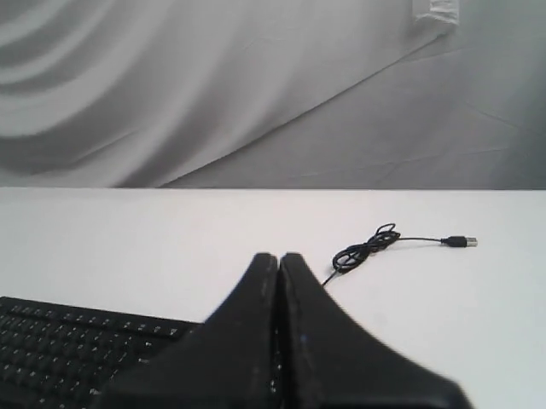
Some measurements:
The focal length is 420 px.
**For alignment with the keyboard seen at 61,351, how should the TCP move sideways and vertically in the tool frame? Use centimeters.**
Left: 21.0 cm, then down: 22.9 cm.

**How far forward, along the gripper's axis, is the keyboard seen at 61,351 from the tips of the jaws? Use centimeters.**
24.3 cm.

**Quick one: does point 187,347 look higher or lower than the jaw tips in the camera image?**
Lower.

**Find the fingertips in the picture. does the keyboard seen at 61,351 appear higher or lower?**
Lower.

